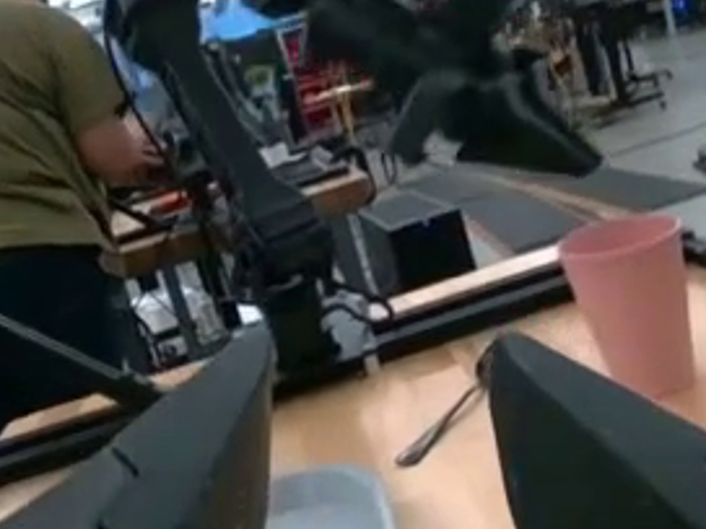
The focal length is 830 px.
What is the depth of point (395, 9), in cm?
55.0
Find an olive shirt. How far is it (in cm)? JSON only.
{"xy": [3, 86], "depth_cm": 137.3}
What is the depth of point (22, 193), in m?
1.373
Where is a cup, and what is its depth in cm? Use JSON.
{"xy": [621, 252], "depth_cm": 53.9}
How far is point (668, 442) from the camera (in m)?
0.073
